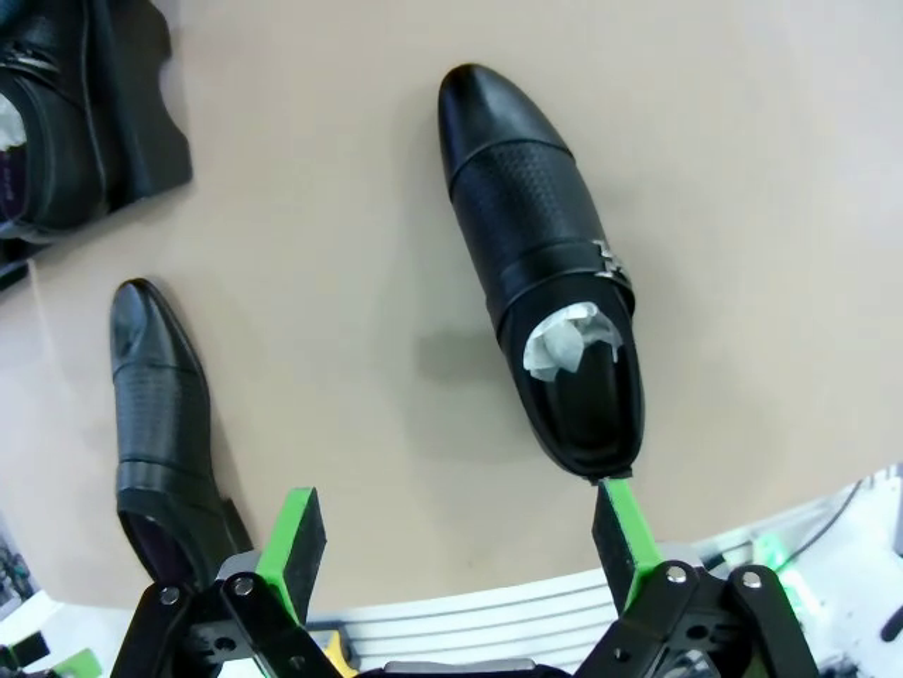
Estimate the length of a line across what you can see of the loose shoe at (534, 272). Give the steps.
Real span: about 7.7 cm
Opposite edges: (483, 290), (608, 248)
Span in the image = sqrt((608 - 483)^2 + (290 - 248)^2) = 132 px
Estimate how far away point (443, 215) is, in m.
0.346
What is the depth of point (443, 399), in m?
0.370
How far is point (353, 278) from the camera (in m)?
0.360
